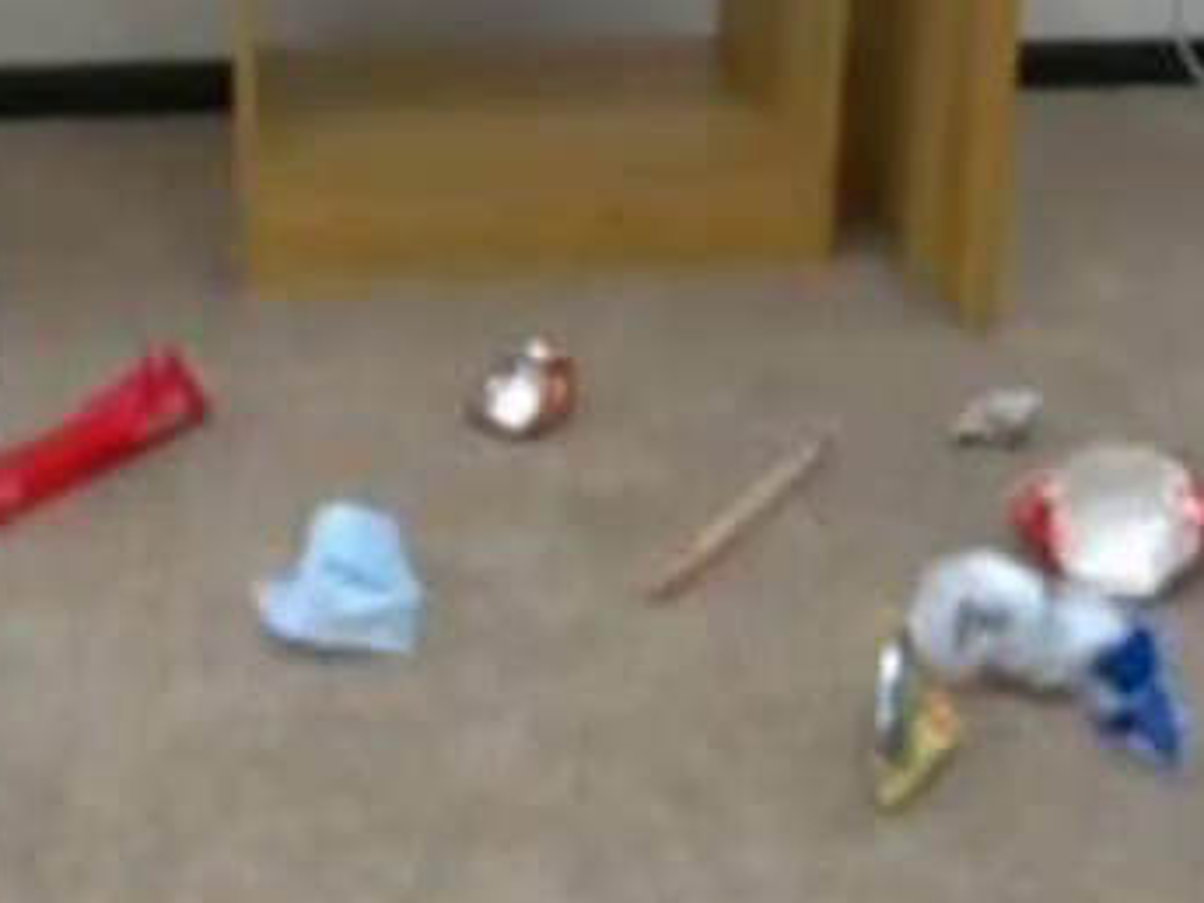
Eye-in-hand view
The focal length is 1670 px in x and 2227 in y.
Operator: Judging by the image, how wide do you think the blue mask is in inches?
Robot: about 4.0 inches
Operator: Tell me: the red wrapper or the blue mask, which is nearer the camera?
Robot: the blue mask
